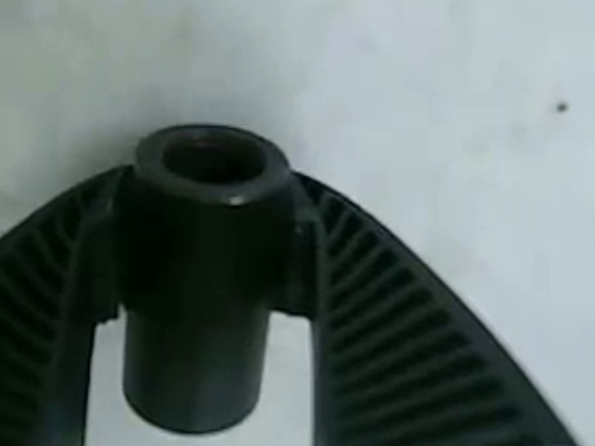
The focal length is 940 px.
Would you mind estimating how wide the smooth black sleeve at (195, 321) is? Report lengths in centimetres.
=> Just about 2.1 centimetres.
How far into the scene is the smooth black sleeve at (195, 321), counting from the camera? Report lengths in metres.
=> 0.119 metres, roughly.
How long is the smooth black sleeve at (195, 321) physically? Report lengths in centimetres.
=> That's around 4.1 centimetres.
